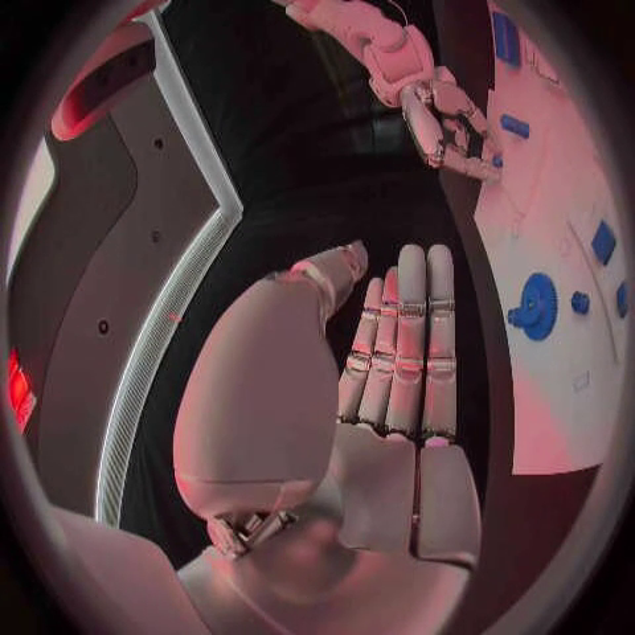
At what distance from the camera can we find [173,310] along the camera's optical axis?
115.8 centimetres

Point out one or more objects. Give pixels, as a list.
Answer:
- disc (536, 304)
- board (557, 410)

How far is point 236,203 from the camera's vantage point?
4.792 feet

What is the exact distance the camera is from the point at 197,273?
1.28 metres

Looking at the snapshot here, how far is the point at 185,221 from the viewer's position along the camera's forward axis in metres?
1.25

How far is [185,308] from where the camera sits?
1.23 metres

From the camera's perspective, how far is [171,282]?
3.762 ft

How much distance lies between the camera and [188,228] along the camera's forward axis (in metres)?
1.27

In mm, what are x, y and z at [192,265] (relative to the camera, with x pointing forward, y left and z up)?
(1254, 1066, 355)

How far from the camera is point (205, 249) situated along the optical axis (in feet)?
4.31
